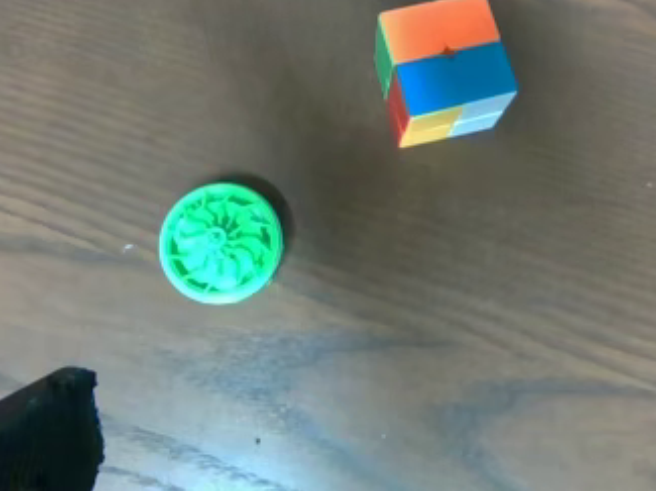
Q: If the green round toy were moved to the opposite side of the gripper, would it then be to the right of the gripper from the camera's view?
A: yes
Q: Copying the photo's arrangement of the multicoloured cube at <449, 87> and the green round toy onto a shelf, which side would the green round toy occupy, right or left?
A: left
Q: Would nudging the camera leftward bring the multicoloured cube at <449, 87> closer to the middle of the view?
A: no
